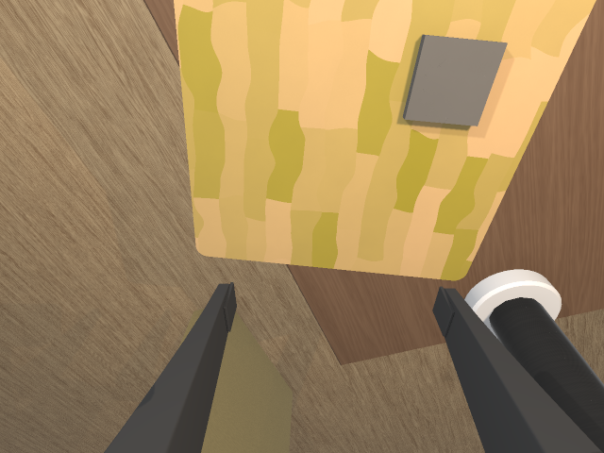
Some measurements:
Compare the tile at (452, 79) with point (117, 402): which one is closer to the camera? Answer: The tile at (452, 79).
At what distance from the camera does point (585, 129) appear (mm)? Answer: 261 mm.
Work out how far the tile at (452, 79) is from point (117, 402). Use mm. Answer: 2497 mm.
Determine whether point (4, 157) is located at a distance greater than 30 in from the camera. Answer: Yes.
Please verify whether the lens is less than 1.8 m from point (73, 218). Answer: Yes.
